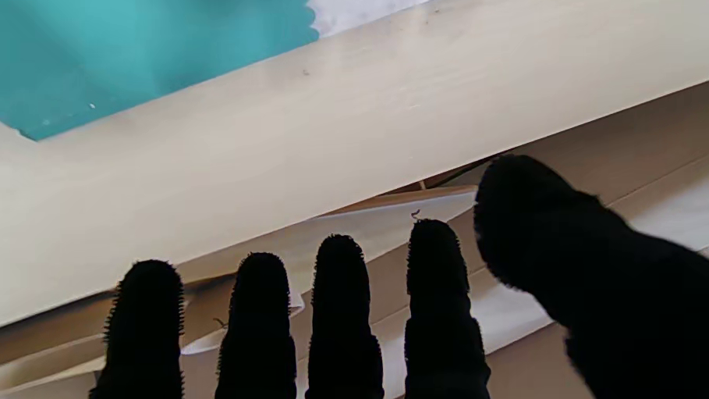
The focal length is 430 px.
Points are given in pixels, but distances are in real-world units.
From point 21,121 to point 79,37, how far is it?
1.79 inches

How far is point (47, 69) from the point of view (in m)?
0.133

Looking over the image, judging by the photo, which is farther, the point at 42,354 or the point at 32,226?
the point at 42,354

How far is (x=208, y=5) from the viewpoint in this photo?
130 millimetres

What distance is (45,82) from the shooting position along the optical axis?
13.7 cm

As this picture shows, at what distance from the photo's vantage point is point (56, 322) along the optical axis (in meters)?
0.405

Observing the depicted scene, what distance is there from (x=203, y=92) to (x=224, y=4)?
0.158 feet

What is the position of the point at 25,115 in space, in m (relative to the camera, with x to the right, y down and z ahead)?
(-0.111, -0.029, 0.147)

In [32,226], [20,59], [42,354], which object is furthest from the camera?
[42,354]

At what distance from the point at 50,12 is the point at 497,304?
41.1 centimetres

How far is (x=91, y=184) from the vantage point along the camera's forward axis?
204 millimetres

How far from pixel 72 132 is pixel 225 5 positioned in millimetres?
84

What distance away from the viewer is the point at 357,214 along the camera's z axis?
15.26 inches

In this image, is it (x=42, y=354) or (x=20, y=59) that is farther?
(x=42, y=354)

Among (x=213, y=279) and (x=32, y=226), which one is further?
(x=213, y=279)

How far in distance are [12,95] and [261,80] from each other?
3.23 inches

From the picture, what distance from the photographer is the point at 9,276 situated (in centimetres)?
26.8

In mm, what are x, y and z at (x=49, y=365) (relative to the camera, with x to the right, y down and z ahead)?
(-279, 151, 399)

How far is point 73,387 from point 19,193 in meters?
0.302

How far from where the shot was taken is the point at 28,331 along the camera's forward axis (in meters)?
0.402

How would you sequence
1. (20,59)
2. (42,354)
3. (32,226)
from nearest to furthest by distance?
1. (20,59)
2. (32,226)
3. (42,354)

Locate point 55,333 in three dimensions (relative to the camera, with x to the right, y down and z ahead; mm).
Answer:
(-274, 123, 400)

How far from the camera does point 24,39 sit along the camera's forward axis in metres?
0.120
